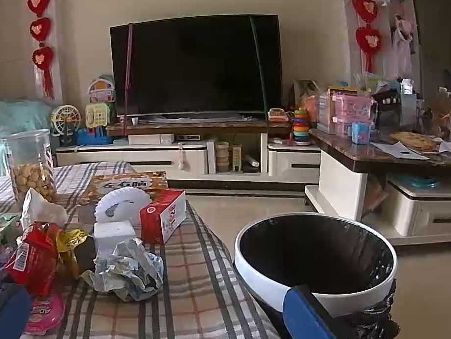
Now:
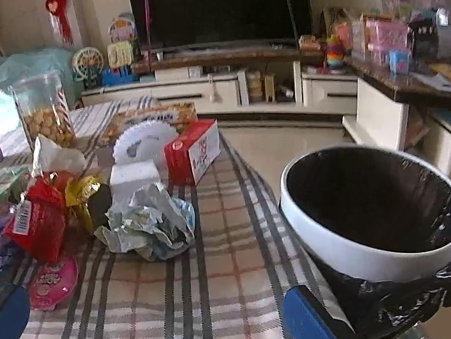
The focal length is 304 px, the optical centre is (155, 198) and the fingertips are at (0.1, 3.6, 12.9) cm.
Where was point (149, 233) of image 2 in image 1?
[127, 277]
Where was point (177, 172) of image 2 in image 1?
[149, 232]
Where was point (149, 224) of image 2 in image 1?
[128, 270]
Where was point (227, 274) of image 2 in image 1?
[188, 313]
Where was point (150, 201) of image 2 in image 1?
[129, 253]
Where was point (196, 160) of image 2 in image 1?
[165, 223]
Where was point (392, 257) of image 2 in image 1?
[325, 298]
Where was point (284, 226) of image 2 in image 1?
[236, 277]
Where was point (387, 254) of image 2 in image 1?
[322, 295]
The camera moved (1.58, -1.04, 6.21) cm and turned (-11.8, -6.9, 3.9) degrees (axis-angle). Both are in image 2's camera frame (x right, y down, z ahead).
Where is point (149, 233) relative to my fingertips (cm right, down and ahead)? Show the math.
Same point in image 1: (127, 277)
Lens distortion: too large to triangulate
Depth ≈ 23.9 cm
Right of the camera = (x - centre x) * depth / focal length = (149 - 155) * 23.9 / 304 = -0.5 cm
Down from the camera = (y - centre y) * depth / focal length = (233 - 198) * 23.9 / 304 = 2.8 cm
From the fingertips = (right, down, depth) - fingertips = (-0.5, 2.8, 23.9) - (0.1, 3.6, 12.9) = (-0.6, -0.8, 11.0) cm
Between the fingers? no
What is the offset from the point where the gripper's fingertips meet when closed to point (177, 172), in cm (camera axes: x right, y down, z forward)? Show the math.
Same point in image 1: (149, 232)
Lens distortion: small
With the camera's turn undone = (149, 232) rotated by (11.8, 6.9, -3.9) degrees = (186, 168)
Shift in x = 186 - 177 = 9 px, too small to triangulate
Depth ≈ 33.2 cm
Right of the camera = (x - centre x) * depth / focal length = (177 - 155) * 33.2 / 304 = 2.4 cm
Down from the camera = (y - centre y) * depth / focal length = (172 - 198) * 33.2 / 304 = -2.8 cm
From the fingertips = (right, down, depth) - fingertips = (2.4, -2.8, 33.2) - (0.1, 3.6, 12.9) = (2.3, -6.4, 20.3) cm
Between the fingers? no
